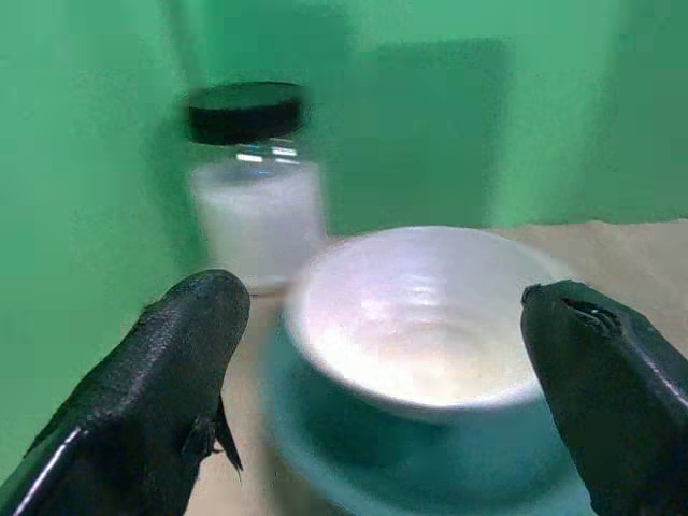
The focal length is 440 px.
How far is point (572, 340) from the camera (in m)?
0.080
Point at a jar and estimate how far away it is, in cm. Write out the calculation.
Pixel: (256, 194)
Edges: (194, 197), (318, 176)
Size in the image = √((318 - 194)² + (197 - 176)²) = 126 px
Physical size ≈ 9.1 cm
Depth = focal length × physical size / size in the image = 440 × 9.1 / 126 = 31.8 cm
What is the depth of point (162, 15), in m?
0.324
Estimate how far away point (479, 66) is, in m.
0.350
